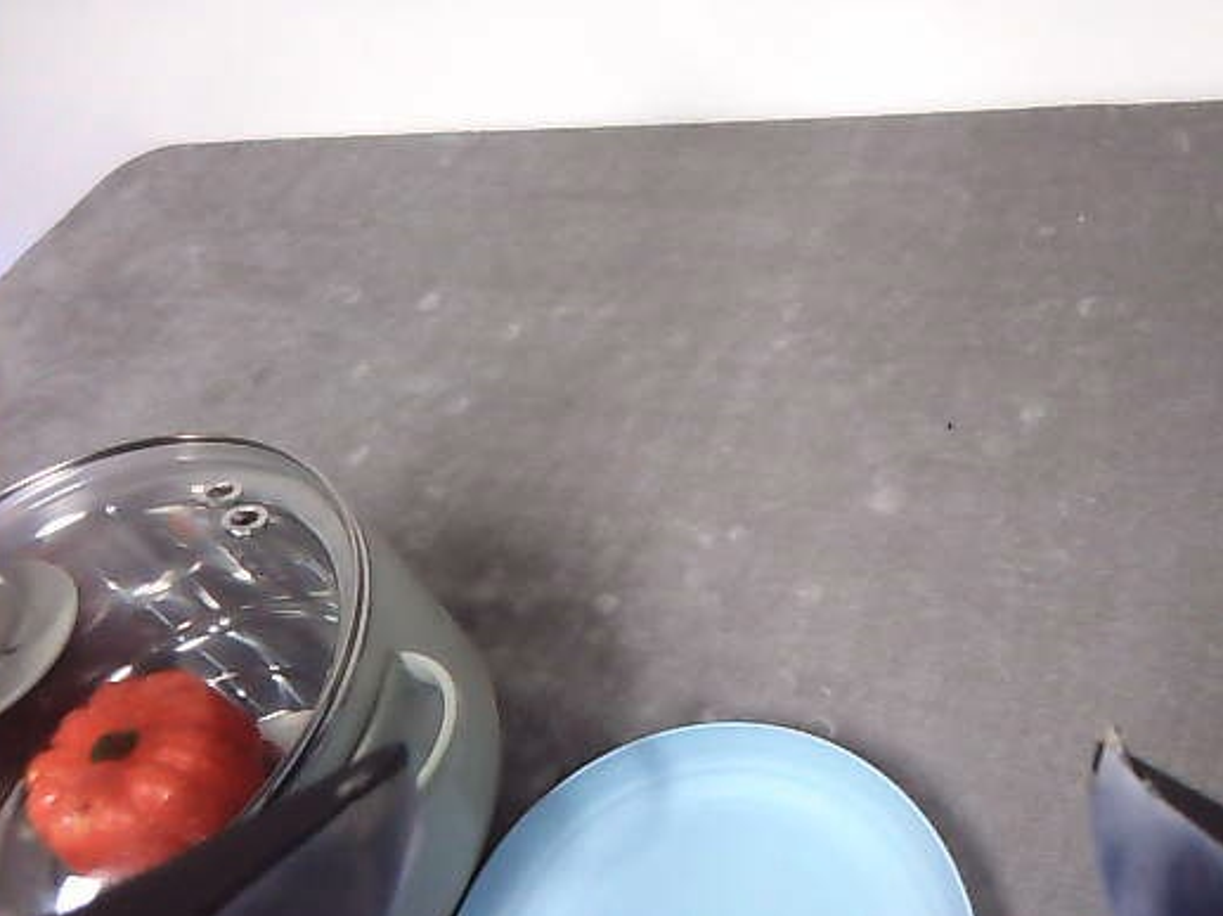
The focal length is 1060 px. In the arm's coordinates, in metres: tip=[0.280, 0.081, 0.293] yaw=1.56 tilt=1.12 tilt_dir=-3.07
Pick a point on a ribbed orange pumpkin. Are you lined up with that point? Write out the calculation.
Ribbed orange pumpkin: pixel (145, 770)
Going straight down, the gripper lands: below the picture
Gap right in the picture ≈ -0.249 m
Gap up in the picture ≈ 0.131 m
Picture right, in the arm's axes = (cos(yaw), sin(yaw)) = (cos(1.56), sin(1.56)) = (0.011, 1.000)
Picture up, in the arm's axes = (-sin(yaw), cos(yaw)) = (-1.000, 0.011)
Move = gap right × picture right + gap up × picture up = -0.249 × (0.011, 1.000) + 0.131 × (-1.000, 0.011) = (-0.134, -0.248) m
Goal = tip + move = (0.280, 0.081) + (-0.134, -0.248) = (0.146, -0.167) m
Distance to move = √((-0.134)² + (-0.248)²) = 0.282 m
Lined up (within 0.02 m)? 0.282 ≥ 0.02, so no
